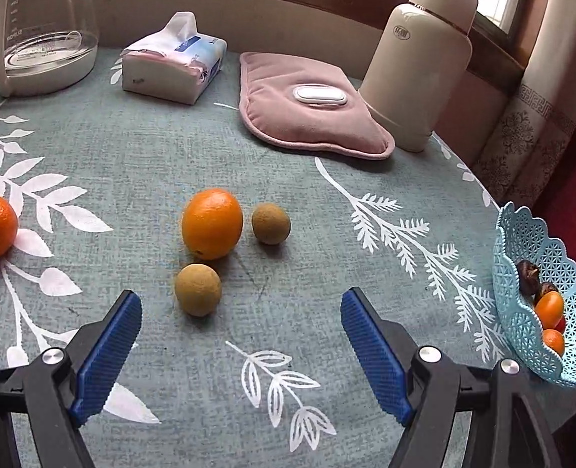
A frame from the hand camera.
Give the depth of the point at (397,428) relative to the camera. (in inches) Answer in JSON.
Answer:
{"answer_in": 5.9}
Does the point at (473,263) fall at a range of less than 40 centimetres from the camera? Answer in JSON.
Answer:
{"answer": true}
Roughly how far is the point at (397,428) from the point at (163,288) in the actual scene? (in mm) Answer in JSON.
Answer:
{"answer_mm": 163}
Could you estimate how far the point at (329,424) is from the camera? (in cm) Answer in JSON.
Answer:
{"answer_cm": 14.3}
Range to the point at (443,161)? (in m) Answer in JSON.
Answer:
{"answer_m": 0.399}
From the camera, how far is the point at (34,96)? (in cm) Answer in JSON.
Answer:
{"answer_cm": 23.6}
